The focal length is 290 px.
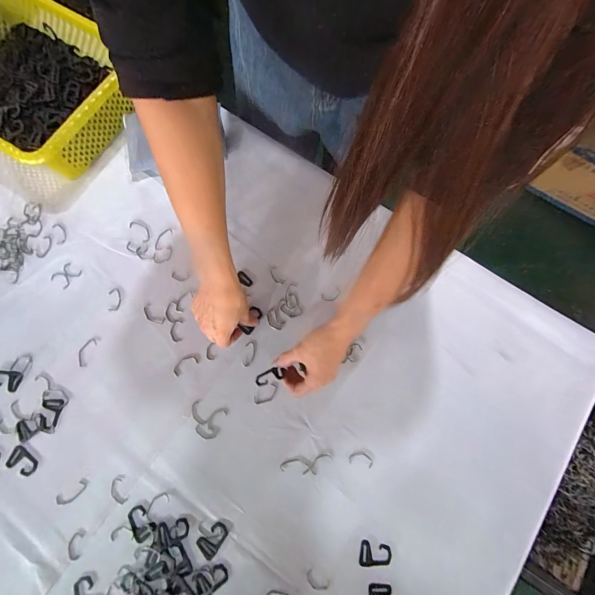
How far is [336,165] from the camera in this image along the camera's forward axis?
0.52 meters

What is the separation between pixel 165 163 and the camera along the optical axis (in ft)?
0.93

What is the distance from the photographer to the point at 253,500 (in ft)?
1.32

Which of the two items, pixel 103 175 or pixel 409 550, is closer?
pixel 409 550

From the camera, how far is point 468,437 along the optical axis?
416 millimetres

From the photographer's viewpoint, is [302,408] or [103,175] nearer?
[302,408]

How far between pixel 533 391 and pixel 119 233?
0.70 metres

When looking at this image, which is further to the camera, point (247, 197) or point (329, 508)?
point (247, 197)

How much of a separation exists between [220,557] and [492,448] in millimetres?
401

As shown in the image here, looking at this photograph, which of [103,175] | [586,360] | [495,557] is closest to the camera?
[495,557]

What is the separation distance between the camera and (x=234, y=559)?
0.39 meters

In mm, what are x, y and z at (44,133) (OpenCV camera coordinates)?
(-435, -282, 501)

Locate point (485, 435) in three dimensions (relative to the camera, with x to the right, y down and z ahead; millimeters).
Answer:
(267, 196, 415)

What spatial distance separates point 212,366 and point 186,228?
21.7 cm

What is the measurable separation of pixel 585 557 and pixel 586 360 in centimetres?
38.9

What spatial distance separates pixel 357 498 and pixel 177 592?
0.864 feet

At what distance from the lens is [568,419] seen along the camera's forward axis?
427mm

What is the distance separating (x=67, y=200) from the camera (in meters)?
0.50

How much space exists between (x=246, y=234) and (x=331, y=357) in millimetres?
255

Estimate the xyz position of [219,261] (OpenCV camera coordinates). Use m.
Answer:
(-0.092, -0.042, 0.340)

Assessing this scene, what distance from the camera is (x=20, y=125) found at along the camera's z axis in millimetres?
504

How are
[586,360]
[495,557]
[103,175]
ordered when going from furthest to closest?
[103,175], [586,360], [495,557]

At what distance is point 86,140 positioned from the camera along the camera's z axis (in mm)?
479
